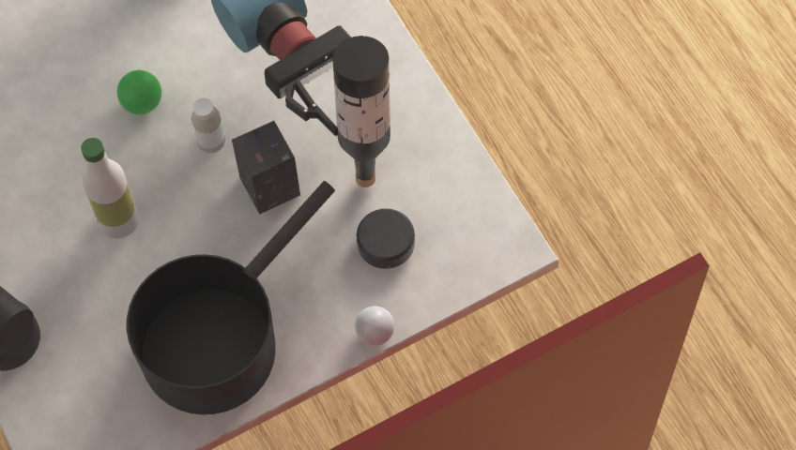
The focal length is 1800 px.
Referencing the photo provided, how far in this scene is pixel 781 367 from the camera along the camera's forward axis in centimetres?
322.6

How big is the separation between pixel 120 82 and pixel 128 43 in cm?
11.5

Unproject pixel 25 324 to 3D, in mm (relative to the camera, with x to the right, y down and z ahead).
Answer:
(-521, 140, 2521)

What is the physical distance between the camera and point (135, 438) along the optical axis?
252.7 centimetres

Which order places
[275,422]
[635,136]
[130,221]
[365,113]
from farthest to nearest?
[635,136], [275,422], [130,221], [365,113]

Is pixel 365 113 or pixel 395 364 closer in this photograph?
pixel 365 113

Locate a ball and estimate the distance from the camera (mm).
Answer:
[139, 92], 2696 mm

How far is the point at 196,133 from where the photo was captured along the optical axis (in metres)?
2.68

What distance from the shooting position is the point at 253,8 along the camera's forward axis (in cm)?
261.0

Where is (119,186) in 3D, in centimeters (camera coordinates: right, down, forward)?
(-39.3, -5.5, 254.0)

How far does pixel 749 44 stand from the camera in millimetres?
3516

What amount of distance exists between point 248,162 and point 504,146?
95.4 centimetres

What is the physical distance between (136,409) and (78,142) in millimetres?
444

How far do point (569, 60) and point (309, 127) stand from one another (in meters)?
0.92

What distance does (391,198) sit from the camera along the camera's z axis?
2682 mm

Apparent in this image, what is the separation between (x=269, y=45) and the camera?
2622mm

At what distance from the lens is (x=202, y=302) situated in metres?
2.61

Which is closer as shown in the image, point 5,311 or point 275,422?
point 5,311
